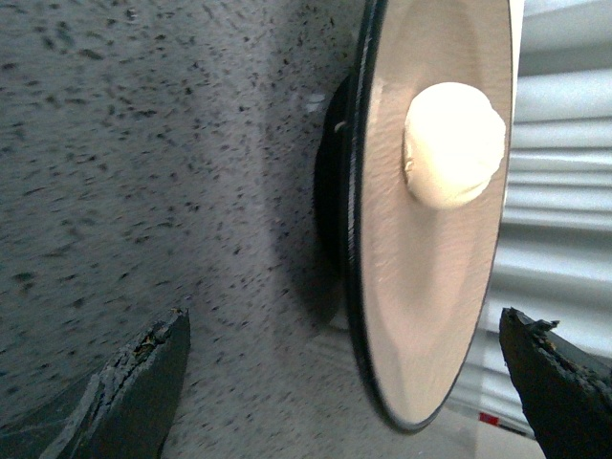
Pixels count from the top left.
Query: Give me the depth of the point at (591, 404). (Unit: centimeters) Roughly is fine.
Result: about 7 cm
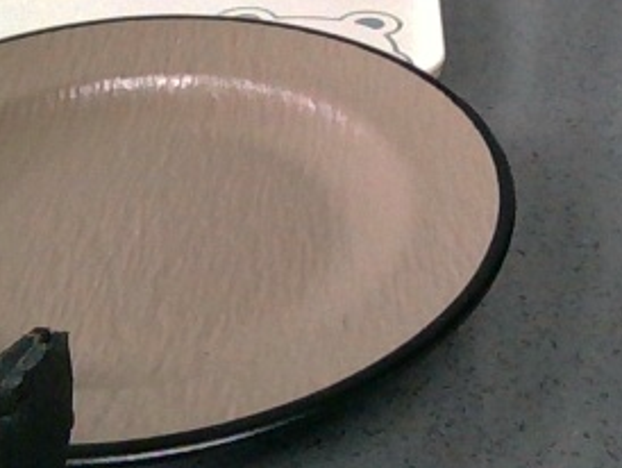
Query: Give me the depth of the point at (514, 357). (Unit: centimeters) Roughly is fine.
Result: about 28 cm
